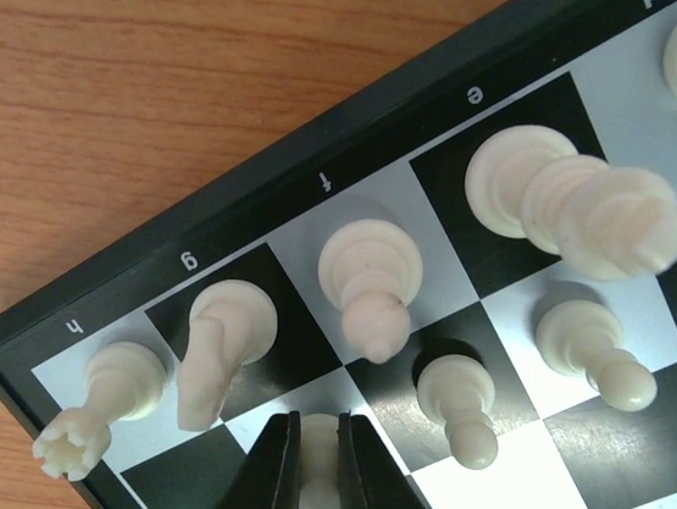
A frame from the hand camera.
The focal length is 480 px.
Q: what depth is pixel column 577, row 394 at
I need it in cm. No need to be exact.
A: 10 cm
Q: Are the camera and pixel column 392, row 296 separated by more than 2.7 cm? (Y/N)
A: Y
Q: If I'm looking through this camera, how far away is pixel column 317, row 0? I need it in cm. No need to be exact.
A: 10 cm
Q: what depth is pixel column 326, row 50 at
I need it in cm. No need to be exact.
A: 10 cm
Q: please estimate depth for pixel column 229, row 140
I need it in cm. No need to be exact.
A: 11 cm
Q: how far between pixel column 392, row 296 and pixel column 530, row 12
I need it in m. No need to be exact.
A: 0.06 m
